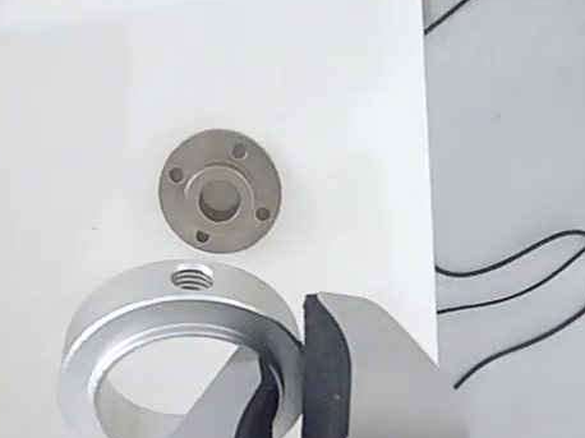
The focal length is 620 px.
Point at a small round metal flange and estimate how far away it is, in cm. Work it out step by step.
Location: (216, 187)
Opposite edges: (177, 149), (263, 235)
Apparent size = √((263 - 177)² + (235 - 149)²) = 122 px
True size ≈ 5.5 cm
Distance = focal length × true size / apparent size = 620 × 5.5 / 122 = 28.0 cm
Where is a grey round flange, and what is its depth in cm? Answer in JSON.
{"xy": [170, 299], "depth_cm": 11.7}
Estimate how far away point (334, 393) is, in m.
0.11
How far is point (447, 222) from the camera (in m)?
0.95
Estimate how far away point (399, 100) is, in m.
0.28
